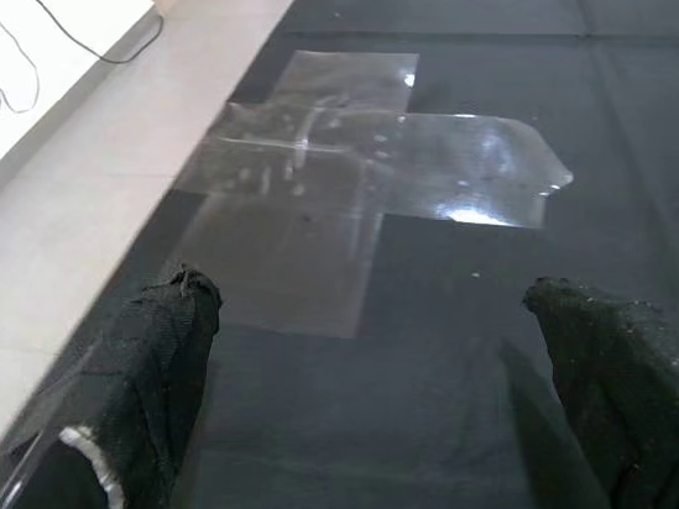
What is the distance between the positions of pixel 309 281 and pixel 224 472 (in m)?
0.06

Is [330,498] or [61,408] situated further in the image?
[330,498]

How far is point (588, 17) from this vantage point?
10.28 inches

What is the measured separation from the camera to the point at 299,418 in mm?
125

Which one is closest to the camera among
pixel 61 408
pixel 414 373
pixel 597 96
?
pixel 61 408

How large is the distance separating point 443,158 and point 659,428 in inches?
5.53

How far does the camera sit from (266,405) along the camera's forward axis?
0.13 metres

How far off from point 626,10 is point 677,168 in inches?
5.44

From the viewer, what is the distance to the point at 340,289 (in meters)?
0.15

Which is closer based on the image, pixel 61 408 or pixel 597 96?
pixel 61 408

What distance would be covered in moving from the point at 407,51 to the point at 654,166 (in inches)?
5.31

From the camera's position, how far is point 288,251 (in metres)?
0.17

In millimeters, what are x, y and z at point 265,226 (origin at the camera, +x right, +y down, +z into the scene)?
(-26, -10, 176)

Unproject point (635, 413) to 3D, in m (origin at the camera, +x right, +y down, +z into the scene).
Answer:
(0.041, 0.022, 0.069)

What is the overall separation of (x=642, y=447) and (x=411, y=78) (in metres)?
0.20

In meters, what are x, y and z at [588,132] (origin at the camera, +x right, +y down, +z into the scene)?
(0.099, -0.048, 0.195)

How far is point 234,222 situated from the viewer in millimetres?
180

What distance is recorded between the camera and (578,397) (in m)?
0.08

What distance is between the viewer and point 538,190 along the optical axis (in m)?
0.17

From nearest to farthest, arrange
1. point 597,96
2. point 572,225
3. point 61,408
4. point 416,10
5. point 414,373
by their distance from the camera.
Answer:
point 61,408 → point 414,373 → point 572,225 → point 597,96 → point 416,10

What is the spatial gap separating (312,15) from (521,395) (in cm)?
26.5

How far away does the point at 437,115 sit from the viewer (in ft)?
0.70

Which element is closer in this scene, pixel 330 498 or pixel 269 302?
pixel 330 498
